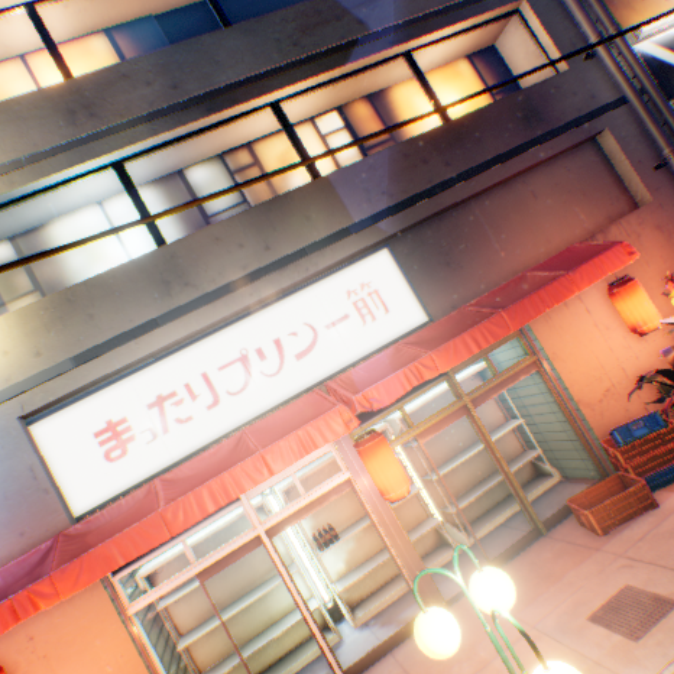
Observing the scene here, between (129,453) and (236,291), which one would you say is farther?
(236,291)

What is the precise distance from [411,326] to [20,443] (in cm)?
595

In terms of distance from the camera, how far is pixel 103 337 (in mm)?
6327

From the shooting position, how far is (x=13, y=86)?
795 centimetres

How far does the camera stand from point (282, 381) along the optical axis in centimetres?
703

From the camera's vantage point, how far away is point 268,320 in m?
7.21

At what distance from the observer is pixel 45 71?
8.15 meters

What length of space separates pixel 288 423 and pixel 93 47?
7.75 metres

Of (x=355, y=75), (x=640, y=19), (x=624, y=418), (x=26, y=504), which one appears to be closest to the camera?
(x=26, y=504)

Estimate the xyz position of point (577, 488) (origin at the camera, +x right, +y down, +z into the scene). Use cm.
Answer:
(422, 270, 829)

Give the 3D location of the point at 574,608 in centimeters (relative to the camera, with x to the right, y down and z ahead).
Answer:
(279, 322, 543)

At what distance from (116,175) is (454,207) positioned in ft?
19.0

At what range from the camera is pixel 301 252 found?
7373 millimetres

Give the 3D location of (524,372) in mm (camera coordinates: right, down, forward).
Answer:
(3142, 636, 8051)

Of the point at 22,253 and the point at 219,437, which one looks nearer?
the point at 219,437

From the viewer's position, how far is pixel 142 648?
5.60 meters

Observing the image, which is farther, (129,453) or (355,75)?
(355,75)

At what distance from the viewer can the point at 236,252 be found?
7.11 m

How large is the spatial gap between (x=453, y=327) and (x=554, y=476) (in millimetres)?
4130

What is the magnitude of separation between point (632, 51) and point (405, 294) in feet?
22.0

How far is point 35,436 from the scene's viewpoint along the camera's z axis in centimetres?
600

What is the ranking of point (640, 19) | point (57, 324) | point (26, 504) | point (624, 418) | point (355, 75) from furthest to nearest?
1. point (640, 19)
2. point (355, 75)
3. point (624, 418)
4. point (57, 324)
5. point (26, 504)

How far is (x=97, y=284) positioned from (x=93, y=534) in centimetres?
340
